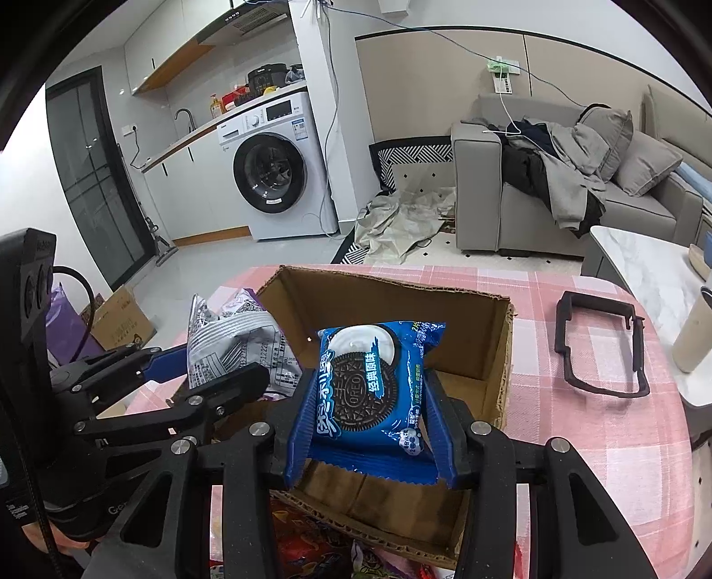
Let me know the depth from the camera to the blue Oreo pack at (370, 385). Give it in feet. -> 0.3 ft
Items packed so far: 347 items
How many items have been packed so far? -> 347 items
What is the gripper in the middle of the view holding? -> A blue snack pack with a cookie pictured on it
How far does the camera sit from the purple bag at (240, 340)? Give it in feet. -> 0.4 ft
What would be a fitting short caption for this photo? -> Robot grippers at work in a home
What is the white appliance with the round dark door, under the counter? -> A washing machine
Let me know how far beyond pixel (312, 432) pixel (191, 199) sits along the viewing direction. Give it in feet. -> 5.5 ft
